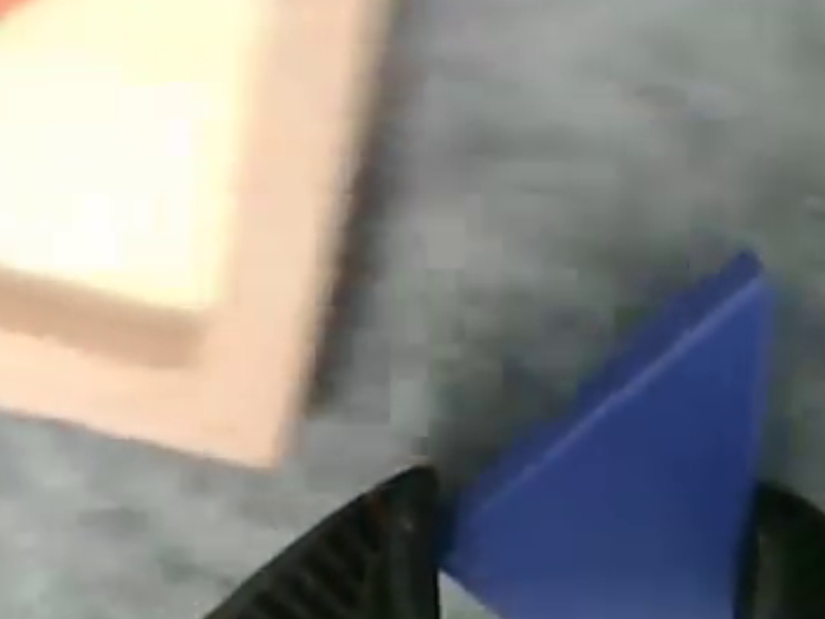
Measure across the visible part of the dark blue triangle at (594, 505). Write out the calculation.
Real size ≈ 3.1 cm
Edge pixels: (462, 493), (752, 520)
Apparent size = √((752 − 462)² + (520 − 493)²) = 291 px
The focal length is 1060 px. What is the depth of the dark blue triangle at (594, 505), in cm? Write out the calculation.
Depth = focal length × real size ÷ apparent size = 1060 × 3.1 ÷ 291 = 11.3 cm
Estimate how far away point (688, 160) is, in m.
0.104
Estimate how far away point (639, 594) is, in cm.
11.6
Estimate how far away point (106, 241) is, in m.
0.106
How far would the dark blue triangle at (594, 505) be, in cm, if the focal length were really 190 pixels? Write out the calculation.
Depth = focal length × real size ÷ apparent size = 190 × 3.1 ÷ 291 = 2.0 cm
